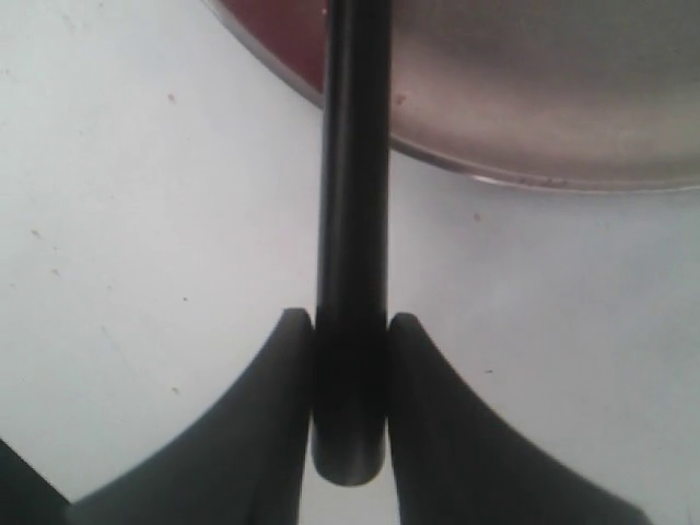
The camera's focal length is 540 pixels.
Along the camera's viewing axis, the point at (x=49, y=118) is 7.2 in out.
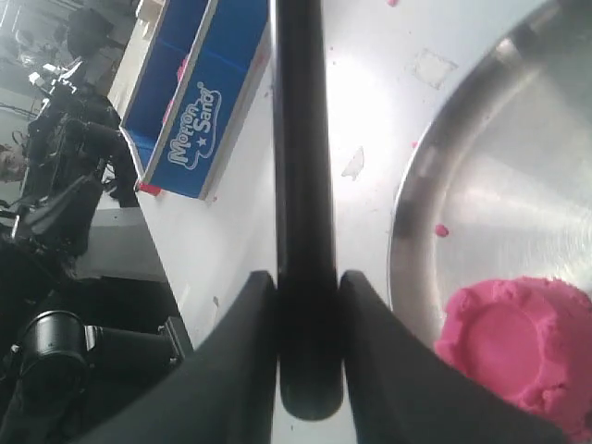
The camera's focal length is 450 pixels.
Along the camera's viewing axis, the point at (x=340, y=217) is 15.5 in out.
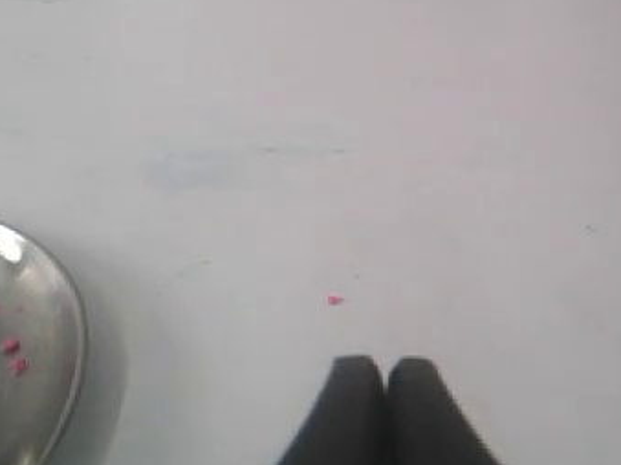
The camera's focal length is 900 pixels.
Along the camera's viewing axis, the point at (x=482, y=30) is 26.0 in out.
